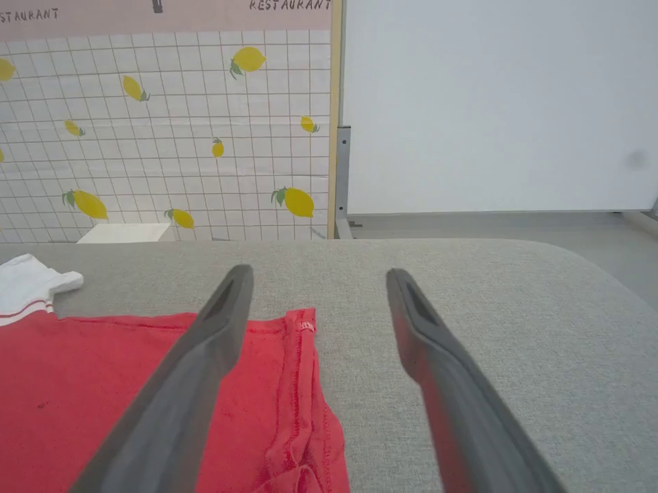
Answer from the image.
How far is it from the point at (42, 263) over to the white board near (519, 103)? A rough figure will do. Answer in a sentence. A string stretched from the point at (42, 263) to the white board near (519, 103) would measure 120 centimeters.
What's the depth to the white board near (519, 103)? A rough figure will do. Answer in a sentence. In this image, the depth of the white board near (519, 103) is roughly 103 centimeters.
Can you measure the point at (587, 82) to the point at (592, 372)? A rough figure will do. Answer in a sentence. The 3D distance between the point at (587, 82) and the point at (592, 372) comes to 107 centimeters.
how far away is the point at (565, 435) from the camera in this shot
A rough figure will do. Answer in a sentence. The point at (565, 435) appears at a camera distance of 24 centimeters.
